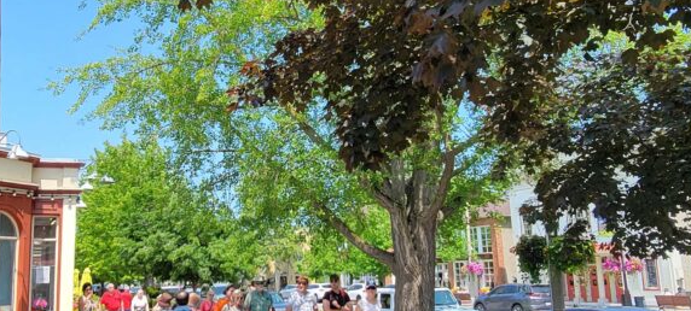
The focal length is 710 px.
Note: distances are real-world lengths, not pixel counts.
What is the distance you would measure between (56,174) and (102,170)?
22311 millimetres

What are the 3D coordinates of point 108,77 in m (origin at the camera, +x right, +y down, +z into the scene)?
(-4.75, -1.56, 13.64)

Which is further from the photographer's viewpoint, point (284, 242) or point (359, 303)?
point (284, 242)

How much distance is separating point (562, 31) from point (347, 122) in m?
1.90

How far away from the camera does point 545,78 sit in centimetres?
733

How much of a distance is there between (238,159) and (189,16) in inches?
113

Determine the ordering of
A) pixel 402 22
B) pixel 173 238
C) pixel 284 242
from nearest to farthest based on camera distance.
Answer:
pixel 402 22, pixel 284 242, pixel 173 238

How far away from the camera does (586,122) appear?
8.42 meters

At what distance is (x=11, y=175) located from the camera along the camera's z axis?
13053 millimetres

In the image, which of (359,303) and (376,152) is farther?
(359,303)

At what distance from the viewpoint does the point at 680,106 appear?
25.1 feet

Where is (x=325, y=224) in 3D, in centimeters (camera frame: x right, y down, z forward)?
(-45, 145, 1492)

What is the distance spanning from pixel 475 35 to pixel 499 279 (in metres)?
49.7

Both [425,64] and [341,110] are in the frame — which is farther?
[341,110]

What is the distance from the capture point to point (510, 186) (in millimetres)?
14580

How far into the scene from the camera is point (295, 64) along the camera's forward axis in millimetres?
6504

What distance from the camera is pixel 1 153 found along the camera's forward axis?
12.6m

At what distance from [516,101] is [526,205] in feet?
7.60

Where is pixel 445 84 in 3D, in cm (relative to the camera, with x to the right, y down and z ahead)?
(58, -42, 429)

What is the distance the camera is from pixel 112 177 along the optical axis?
124 feet

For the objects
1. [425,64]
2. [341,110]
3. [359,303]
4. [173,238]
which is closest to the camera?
[425,64]

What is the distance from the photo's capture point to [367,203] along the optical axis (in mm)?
15432

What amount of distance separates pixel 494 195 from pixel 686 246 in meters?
6.73
